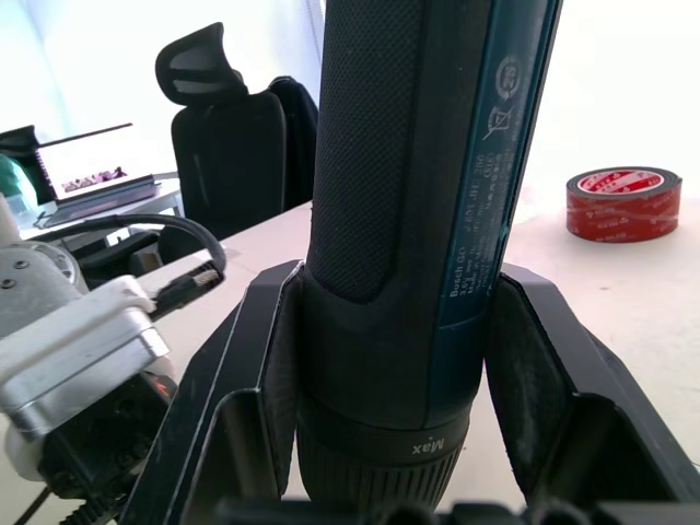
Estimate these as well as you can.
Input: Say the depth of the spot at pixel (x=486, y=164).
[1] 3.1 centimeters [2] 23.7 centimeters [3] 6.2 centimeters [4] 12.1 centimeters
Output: [3]
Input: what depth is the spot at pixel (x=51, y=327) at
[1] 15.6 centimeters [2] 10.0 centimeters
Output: [2]
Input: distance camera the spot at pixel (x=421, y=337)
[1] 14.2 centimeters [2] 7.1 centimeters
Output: [2]
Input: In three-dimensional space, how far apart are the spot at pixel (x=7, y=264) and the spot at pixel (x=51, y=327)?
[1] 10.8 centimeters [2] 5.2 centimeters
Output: [1]
